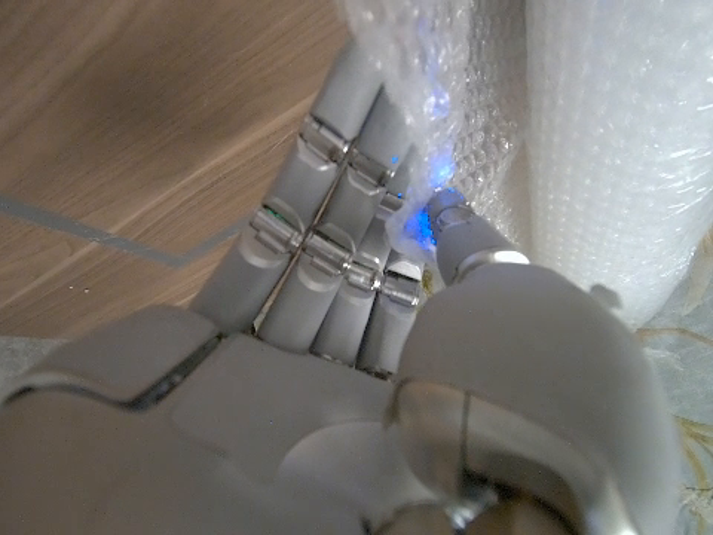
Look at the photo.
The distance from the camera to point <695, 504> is 0.366 meters.
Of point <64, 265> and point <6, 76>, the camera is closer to point <6, 76>.
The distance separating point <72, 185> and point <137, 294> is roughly 0.202 meters.
